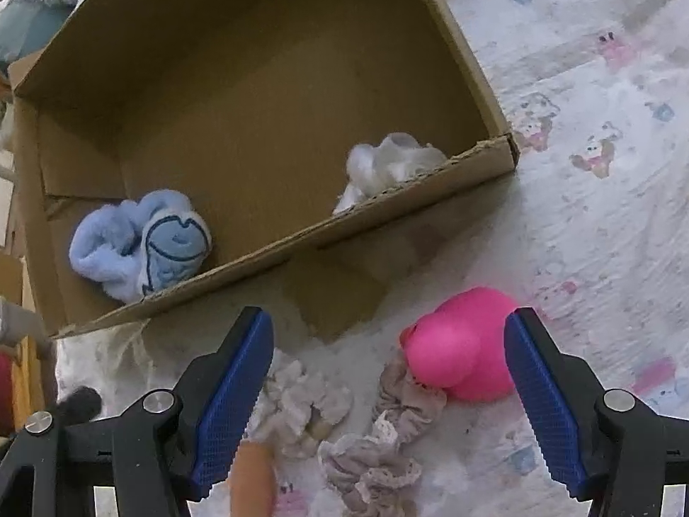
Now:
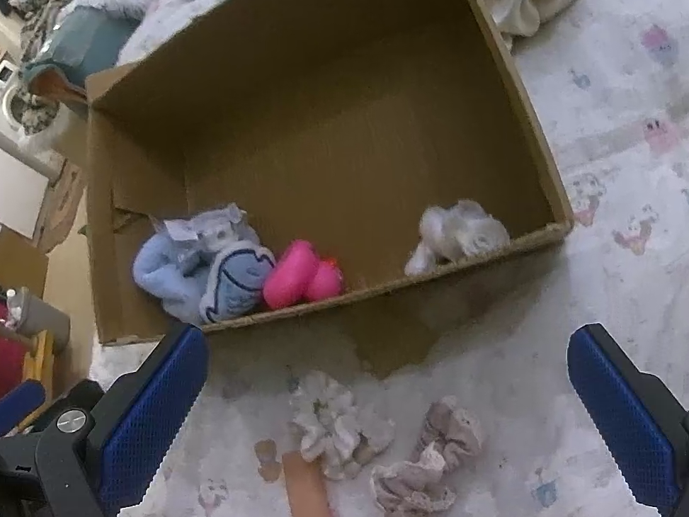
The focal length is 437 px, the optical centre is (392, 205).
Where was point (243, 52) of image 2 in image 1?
[156, 10]
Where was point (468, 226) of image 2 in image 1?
[402, 159]
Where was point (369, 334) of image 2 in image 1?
[312, 294]
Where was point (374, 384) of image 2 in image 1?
[322, 349]
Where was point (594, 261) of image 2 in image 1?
[552, 189]
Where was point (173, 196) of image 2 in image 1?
[106, 173]
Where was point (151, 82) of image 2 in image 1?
[68, 58]
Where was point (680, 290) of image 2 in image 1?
[654, 214]
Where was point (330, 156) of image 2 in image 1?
[256, 107]
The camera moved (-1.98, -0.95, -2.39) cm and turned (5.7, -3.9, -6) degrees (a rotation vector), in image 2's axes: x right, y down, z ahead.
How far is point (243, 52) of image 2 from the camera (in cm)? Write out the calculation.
Match in image 1: (156, 10)
Lens distortion: too large to triangulate
Estimated depth ≈ 27.5 cm
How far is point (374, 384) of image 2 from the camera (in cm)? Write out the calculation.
Match in image 1: (322, 349)
Lens distortion: too large to triangulate
Estimated depth ≈ 23.1 cm
